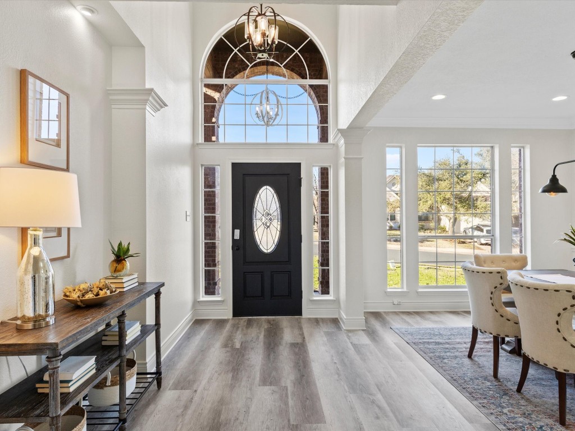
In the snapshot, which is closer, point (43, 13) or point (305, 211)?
point (43, 13)

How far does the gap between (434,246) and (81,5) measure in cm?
488

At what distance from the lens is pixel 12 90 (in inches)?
69.9

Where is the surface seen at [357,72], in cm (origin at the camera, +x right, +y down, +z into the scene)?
(67, -137, 329)

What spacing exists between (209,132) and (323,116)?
1600 mm

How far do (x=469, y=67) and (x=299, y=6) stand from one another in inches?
102

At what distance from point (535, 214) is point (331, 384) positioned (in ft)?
13.8

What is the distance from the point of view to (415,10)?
1.81 metres

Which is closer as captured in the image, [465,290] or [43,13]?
[43,13]

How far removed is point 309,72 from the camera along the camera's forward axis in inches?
190

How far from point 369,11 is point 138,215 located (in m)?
2.53

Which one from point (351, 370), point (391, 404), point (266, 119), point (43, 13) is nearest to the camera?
point (43, 13)

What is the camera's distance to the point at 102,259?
2.69 meters

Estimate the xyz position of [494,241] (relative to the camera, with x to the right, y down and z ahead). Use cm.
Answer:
(304, 38, 505)

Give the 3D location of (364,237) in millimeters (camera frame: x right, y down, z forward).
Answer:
(1107, 310, 4926)

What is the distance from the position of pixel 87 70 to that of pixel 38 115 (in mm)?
734

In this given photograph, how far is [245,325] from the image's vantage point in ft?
14.1

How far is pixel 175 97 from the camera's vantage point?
149 inches

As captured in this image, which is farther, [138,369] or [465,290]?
[465,290]

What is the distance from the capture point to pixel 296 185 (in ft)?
15.4

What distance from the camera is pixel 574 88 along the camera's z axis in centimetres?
385

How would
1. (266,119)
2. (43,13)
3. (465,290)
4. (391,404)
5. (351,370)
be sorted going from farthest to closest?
(465,290) > (266,119) > (351,370) > (391,404) > (43,13)

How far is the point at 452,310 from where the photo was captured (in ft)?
16.3
